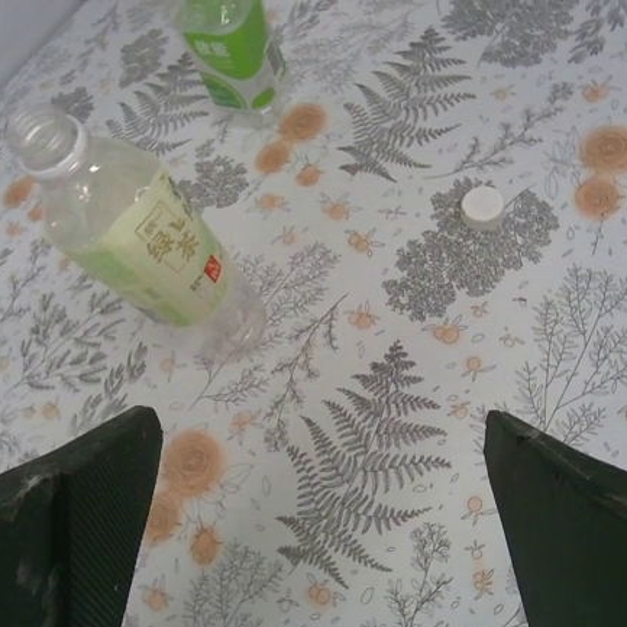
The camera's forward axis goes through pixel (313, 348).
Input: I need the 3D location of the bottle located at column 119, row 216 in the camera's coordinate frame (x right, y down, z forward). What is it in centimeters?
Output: (-8.9, -6.0, 25.8)
